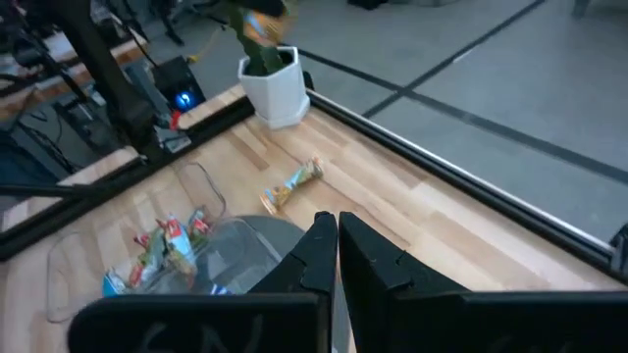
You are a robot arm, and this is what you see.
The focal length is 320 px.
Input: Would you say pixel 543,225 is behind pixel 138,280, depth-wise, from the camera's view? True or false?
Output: false
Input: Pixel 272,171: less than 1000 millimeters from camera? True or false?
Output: true
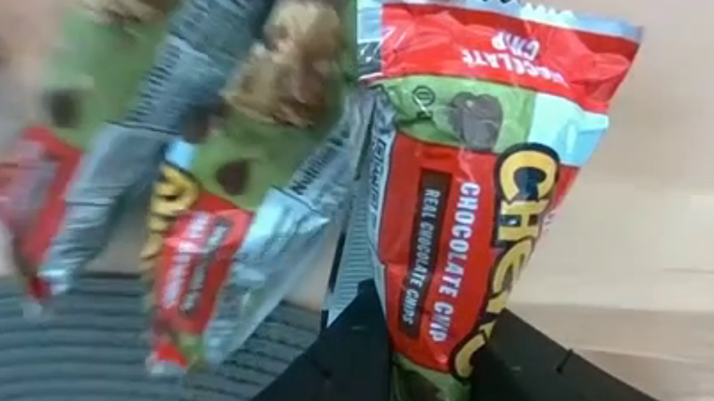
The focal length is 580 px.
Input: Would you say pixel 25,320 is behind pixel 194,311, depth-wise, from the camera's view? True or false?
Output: true
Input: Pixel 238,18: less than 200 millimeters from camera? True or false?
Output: true
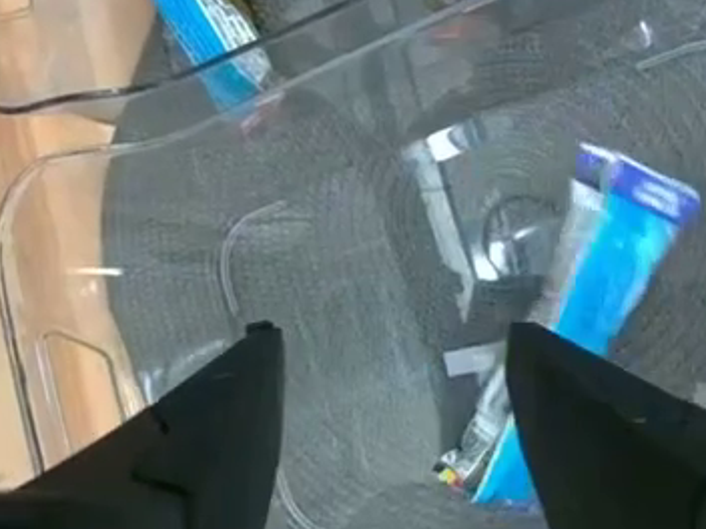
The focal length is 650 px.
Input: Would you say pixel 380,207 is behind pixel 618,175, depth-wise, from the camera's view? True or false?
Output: true
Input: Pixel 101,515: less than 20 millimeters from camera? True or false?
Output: false
